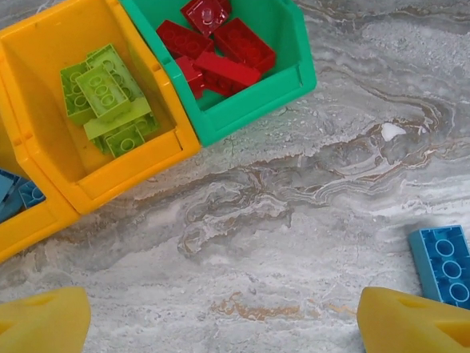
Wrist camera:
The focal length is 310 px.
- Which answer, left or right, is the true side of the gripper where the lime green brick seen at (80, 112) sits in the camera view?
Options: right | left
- left
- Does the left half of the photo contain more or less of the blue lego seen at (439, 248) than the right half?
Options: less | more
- less
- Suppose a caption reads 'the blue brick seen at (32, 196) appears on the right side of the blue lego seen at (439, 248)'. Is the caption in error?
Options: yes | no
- yes
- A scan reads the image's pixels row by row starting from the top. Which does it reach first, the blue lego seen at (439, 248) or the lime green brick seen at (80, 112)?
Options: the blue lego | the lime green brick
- the lime green brick
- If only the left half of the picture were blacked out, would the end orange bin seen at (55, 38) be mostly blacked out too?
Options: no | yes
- yes
